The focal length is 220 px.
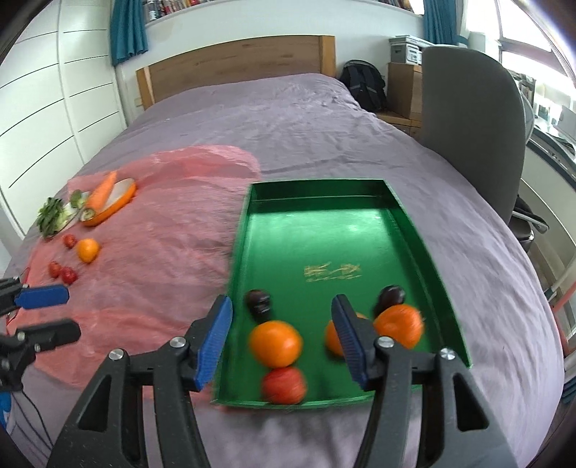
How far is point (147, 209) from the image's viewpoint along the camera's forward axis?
13.55 inches

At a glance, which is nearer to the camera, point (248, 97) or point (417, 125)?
point (248, 97)

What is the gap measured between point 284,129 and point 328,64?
112.6 centimetres

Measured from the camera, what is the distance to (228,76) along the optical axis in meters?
1.254

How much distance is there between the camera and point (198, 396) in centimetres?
14.6

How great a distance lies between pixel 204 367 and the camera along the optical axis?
7.1 centimetres

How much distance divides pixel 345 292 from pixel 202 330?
168 mm

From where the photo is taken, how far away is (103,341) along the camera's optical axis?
17.1 centimetres

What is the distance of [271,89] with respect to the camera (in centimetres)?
103.7

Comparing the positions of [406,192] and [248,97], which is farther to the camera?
[248,97]

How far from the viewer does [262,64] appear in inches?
47.46

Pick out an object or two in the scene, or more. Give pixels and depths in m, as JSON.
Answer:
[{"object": "apple", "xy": [284, 385], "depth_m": 0.137}]

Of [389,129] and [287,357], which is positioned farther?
[389,129]

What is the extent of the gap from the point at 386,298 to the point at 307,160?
34.5cm

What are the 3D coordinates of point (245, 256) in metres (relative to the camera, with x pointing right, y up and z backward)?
(-0.043, -0.019, -0.264)

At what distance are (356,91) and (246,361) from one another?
1.604 metres

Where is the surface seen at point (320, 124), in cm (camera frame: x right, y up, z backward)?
(12.9, 39.1, -66.1)

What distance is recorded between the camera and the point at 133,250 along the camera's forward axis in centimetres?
27.0
